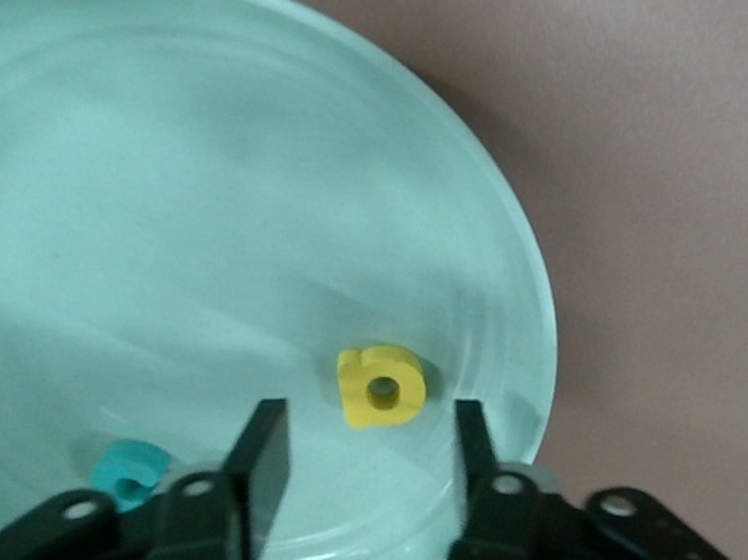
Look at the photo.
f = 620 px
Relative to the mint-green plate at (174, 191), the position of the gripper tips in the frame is lower.
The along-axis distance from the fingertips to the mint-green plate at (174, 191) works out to 0.7 cm.
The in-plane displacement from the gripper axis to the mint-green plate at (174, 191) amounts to 5.2 cm to the left and 6.4 cm up.
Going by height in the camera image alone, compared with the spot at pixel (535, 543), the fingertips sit higher.
